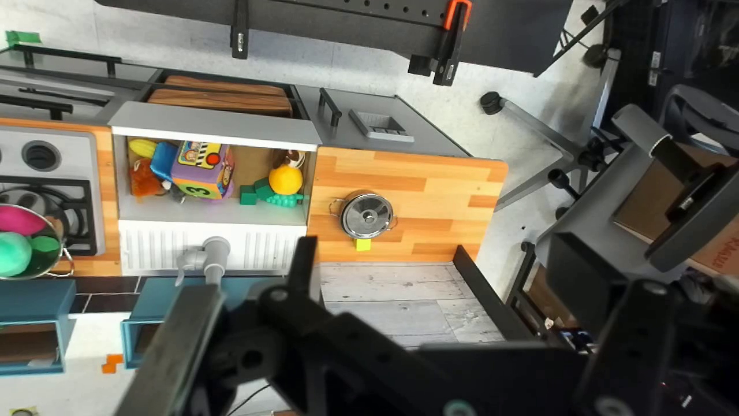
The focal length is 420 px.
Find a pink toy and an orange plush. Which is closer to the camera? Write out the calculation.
Pink toy: at (19, 220), depth ≈ 60.1 cm
Orange plush: at (146, 179), depth ≈ 74.0 cm
Depths: 60.1 < 74.0
Closer: pink toy
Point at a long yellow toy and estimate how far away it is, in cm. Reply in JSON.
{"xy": [142, 148], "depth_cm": 71.5}
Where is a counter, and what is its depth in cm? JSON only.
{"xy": [439, 190], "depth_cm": 79.2}
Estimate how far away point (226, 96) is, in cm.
91.1
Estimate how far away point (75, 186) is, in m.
0.657
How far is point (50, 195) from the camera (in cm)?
64.7
